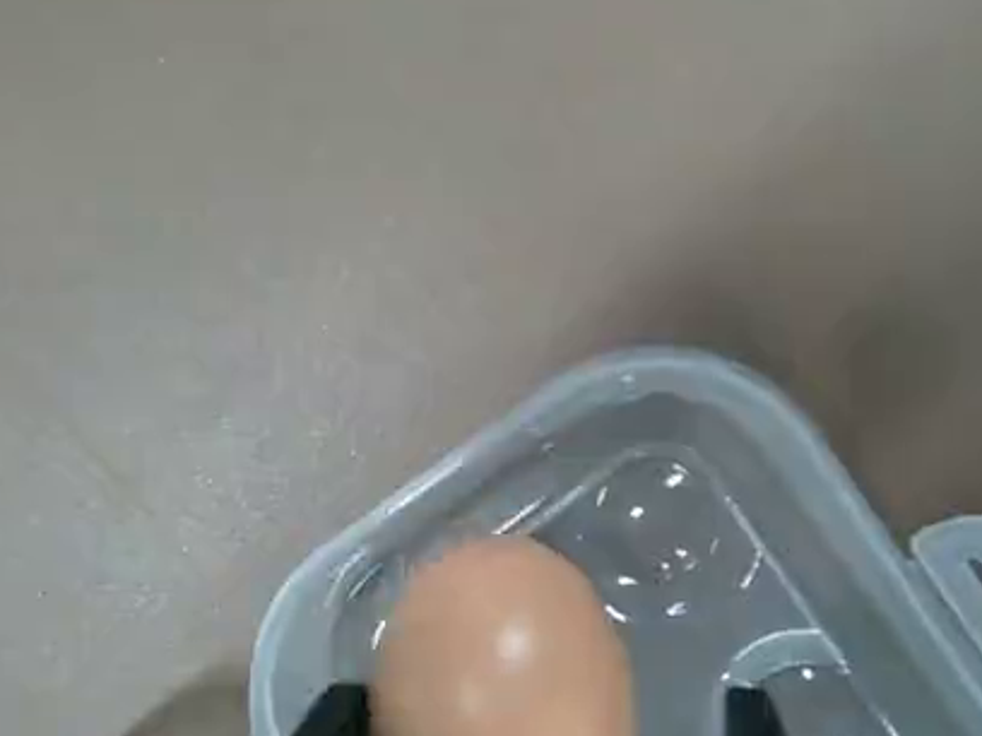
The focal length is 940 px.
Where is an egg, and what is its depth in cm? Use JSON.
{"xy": [504, 708], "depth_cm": 13.4}
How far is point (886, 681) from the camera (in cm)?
16.9
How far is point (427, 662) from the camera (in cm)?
13.7
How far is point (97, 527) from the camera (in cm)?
17.6
